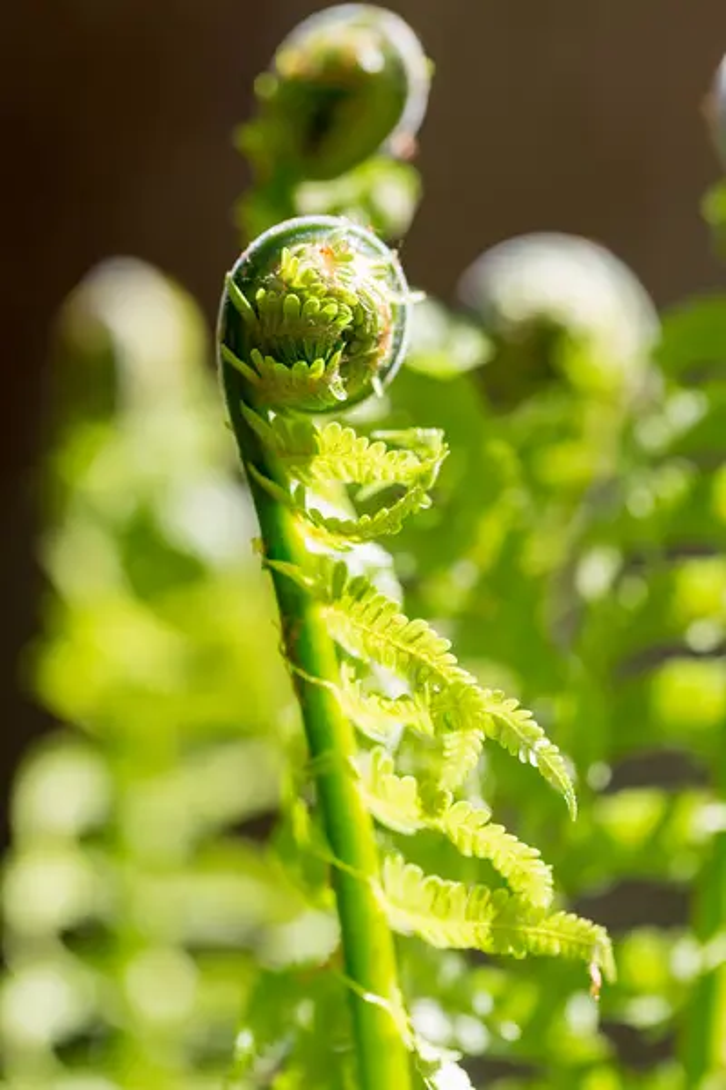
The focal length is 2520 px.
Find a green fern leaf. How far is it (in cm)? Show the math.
Position in the image: (434, 671)
Edges: (278, 565), (576, 805)
Apparent size = √((576 − 278)² + (805 − 565)²) = 383 px
Real size ≈ 5.8 cm
Depth = focal length × real size / apparent size = 2520 × 5.8 / 383 = 38.2 cm
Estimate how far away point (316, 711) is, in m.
0.406
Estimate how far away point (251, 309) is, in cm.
38.2
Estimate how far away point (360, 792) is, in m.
0.415
